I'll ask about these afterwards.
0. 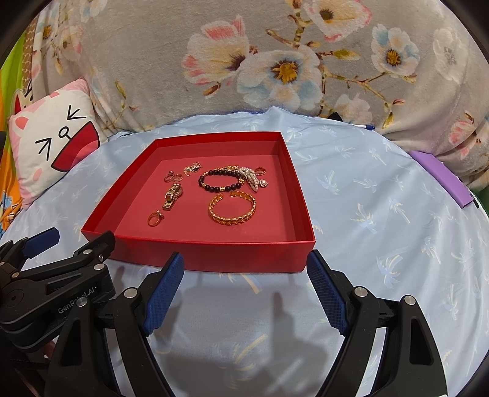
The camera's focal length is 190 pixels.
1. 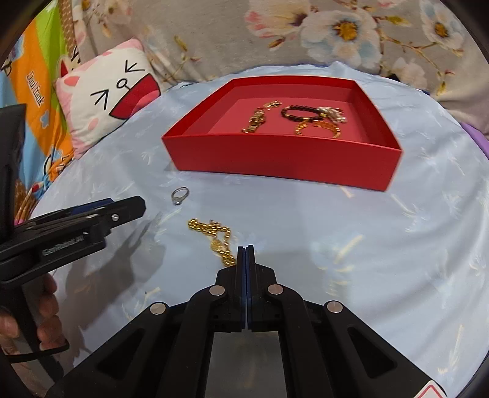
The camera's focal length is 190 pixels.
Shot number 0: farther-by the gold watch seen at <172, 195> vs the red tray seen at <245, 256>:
3.7 in.
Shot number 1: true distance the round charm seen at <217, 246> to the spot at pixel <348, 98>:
13.6 in.
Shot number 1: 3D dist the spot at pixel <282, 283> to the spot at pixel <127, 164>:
11.6 in.
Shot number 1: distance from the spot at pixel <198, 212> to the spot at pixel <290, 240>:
3.5 in.
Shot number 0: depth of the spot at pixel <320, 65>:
13.6 in.
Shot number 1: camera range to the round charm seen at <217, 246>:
5.7 in.
